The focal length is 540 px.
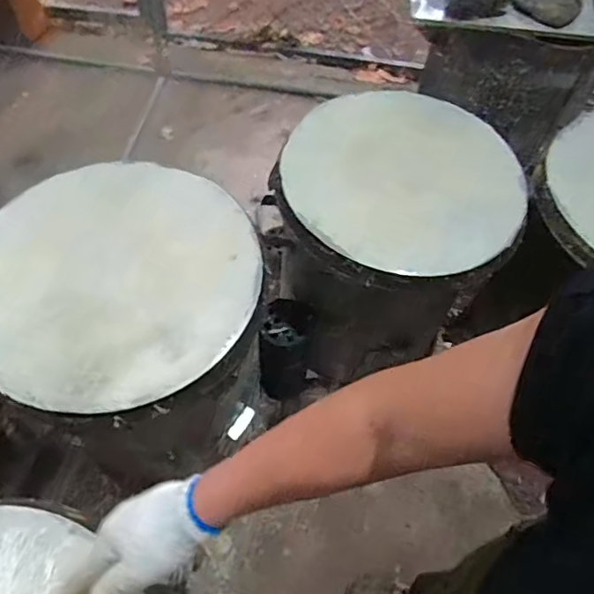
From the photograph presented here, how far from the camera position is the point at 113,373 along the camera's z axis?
2.212 ft

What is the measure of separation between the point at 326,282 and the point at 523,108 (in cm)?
56.8

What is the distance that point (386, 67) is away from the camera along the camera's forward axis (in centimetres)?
243.3

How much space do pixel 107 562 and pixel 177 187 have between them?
19.69 inches

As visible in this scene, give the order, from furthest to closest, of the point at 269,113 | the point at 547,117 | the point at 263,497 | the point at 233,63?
1. the point at 233,63
2. the point at 269,113
3. the point at 547,117
4. the point at 263,497

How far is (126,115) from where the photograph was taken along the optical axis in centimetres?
211.0

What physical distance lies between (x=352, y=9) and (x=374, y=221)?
2.240m

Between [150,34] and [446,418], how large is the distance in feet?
8.305

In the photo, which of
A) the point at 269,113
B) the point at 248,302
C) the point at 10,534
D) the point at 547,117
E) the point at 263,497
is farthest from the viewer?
the point at 269,113

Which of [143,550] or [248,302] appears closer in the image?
[143,550]

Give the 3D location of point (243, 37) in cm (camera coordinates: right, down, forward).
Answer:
(-24.9, -121.2, 246.6)

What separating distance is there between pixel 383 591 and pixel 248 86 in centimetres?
184.4

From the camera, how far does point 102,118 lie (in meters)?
2.104

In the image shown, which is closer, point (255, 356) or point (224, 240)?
point (224, 240)

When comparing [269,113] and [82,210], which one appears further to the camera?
[269,113]

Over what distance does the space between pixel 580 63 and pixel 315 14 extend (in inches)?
77.55

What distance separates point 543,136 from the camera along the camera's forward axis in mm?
1123

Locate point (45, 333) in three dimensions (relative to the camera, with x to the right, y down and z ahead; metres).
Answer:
(-0.320, 0.046, 0.692)

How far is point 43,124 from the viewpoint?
208.5 centimetres

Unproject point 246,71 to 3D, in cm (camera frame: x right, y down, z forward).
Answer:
(-21.9, -97.3, 228.7)

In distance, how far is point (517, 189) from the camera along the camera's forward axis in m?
0.878

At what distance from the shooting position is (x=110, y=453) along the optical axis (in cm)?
105.1

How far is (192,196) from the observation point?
0.792 meters
